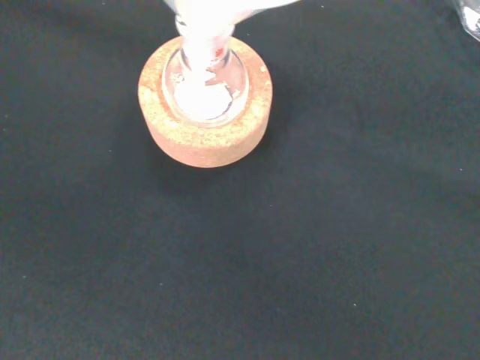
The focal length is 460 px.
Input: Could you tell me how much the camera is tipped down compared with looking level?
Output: Around 71 deg
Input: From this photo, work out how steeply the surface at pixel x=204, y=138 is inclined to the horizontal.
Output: Around 7 deg
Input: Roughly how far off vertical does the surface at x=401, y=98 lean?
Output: Around 90 deg
